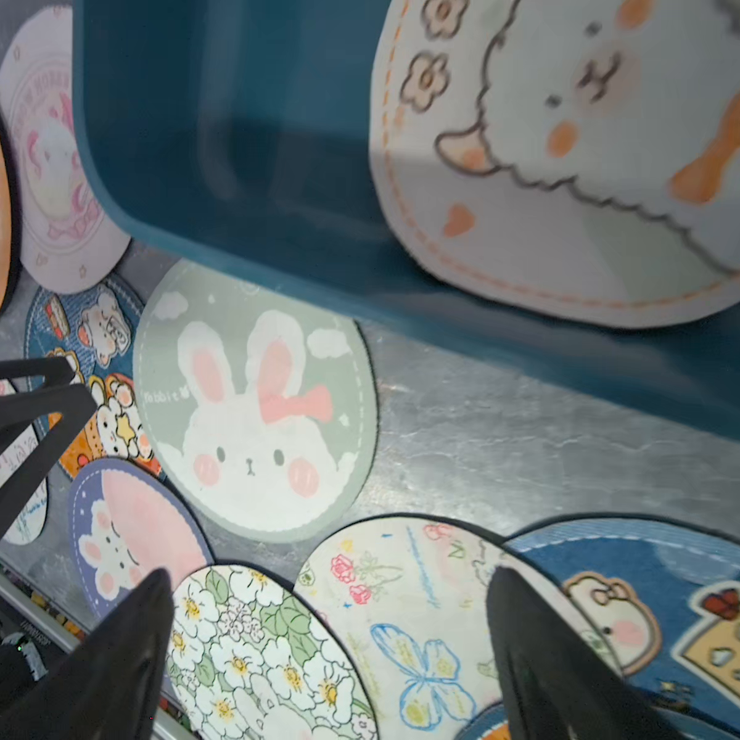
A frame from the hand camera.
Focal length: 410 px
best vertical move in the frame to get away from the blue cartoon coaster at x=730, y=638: up
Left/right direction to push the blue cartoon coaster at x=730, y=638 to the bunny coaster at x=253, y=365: left.
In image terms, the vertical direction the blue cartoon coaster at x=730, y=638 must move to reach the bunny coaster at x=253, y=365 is up.
